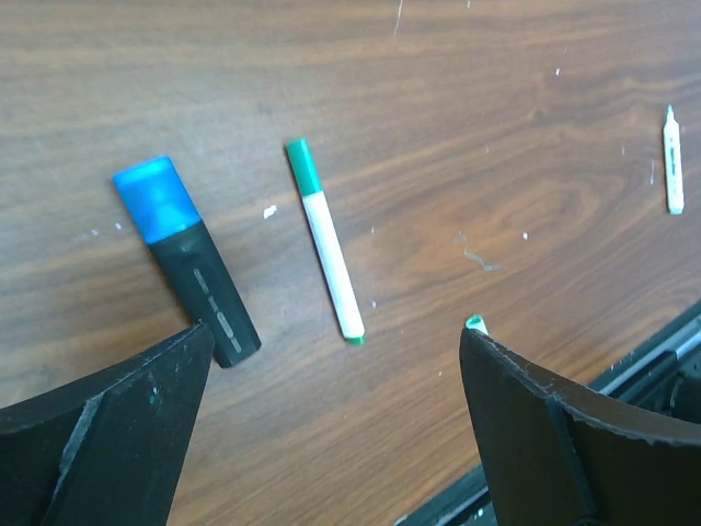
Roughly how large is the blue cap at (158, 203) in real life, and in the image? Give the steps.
Actual size ~ 3.3 cm
Endpoints: (138, 165), (174, 234)
Size in pixels = sqrt((174 - 138)**2 + (234 - 165)**2) = 78 px
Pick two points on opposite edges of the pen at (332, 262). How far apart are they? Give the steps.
Actual size ~ 12.2 cm
Endpoints: (295, 140), (357, 344)
Size in pixels = sqrt((357 - 295)**2 + (344 - 140)**2) = 213 px
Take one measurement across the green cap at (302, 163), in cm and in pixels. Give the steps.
Actual size ~ 2.9 cm
Endpoints: (294, 140), (312, 193)
Size in pixels = sqrt((312 - 294)**2 + (193 - 140)**2) = 56 px
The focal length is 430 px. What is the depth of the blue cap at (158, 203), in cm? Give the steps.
Depth = focal length * actual size / size in pixels = 430 * 3.3 / 78 = 18.2 cm
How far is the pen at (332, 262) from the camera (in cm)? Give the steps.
Depth = focal length * actual size / size in pixels = 430 * 12.2 / 213 = 24.6 cm
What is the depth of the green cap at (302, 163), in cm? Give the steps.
Depth = focal length * actual size / size in pixels = 430 * 2.9 / 56 = 22.3 cm
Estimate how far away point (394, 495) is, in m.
0.291
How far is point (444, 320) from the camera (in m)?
0.303
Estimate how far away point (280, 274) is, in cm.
23.7
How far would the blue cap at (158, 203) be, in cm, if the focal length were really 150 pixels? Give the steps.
Depth = focal length * actual size / size in pixels = 150 * 3.3 / 78 = 6.3 cm
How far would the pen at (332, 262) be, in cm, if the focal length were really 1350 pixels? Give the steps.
Depth = focal length * actual size / size in pixels = 1350 * 12.2 / 213 = 77.3 cm
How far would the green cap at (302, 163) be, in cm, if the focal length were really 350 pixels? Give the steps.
Depth = focal length * actual size / size in pixels = 350 * 2.9 / 56 = 18.1 cm
